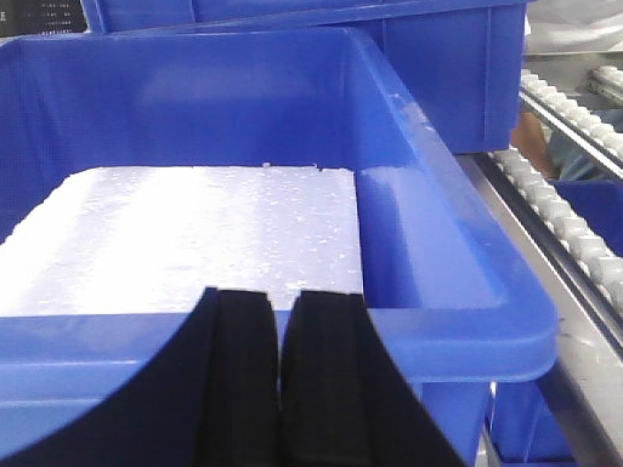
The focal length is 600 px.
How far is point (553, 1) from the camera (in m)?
1.183
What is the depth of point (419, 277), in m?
0.261
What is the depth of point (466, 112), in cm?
64.3
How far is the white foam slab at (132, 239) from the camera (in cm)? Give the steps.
Actual size ≈ 24.0 cm
Endpoints: (4, 243), (358, 234)
Apparent size = √((358 − 4)² + (243 − 234)²) = 354 px
Distance = focal length × actual size / apparent size = 600 × 24.0 / 354 = 40.7 cm
